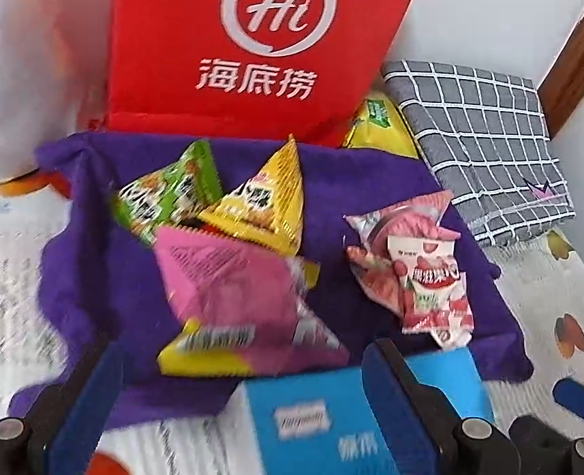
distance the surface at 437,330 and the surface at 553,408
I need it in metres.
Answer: 0.180 m
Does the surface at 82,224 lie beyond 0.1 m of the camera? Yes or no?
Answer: yes
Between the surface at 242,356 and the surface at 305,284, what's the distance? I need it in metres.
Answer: 0.055 m
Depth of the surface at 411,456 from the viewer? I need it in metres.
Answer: 0.080 m
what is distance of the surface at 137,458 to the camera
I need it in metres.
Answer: 0.194 m
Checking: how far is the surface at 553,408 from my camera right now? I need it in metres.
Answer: 0.318 m
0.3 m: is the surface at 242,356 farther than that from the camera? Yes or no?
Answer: no
